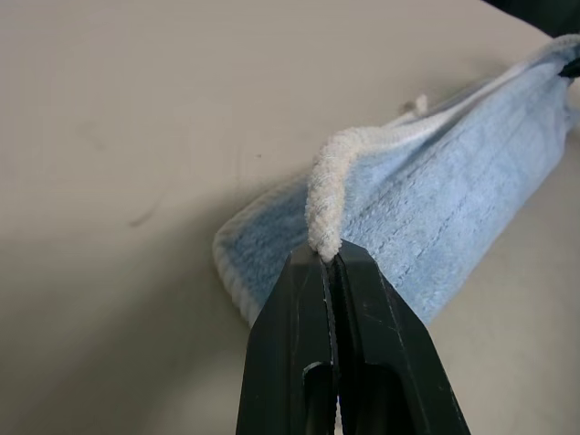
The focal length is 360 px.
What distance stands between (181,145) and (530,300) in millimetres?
213

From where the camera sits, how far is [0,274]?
0.135m

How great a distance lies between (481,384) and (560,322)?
7.6 cm

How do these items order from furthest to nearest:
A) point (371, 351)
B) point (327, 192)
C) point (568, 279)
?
point (568, 279) > point (327, 192) > point (371, 351)

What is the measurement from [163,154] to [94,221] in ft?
0.176

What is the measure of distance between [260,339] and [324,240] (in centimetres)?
2.9

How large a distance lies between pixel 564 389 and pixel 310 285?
176 millimetres

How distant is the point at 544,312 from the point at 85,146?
0.262 m

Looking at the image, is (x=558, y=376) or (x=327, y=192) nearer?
(x=327, y=192)

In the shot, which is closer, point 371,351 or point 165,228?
point 371,351

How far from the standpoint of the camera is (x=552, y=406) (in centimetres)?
16.3

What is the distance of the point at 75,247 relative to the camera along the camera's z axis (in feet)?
0.488

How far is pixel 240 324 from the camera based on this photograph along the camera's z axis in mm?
140

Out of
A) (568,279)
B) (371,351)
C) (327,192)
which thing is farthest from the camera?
(568,279)

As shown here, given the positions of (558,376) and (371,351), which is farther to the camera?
(558,376)

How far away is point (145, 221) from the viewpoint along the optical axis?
0.539ft

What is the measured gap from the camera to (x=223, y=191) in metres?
0.188

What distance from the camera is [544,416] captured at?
0.159 m

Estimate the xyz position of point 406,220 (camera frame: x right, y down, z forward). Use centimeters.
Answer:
(4.2, 0.1, 13.1)

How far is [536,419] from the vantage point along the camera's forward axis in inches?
6.17

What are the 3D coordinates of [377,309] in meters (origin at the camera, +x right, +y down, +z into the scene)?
(0.016, 0.017, 0.067)

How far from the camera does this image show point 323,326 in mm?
63

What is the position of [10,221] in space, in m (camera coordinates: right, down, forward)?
(-0.117, 0.002, 0.149)
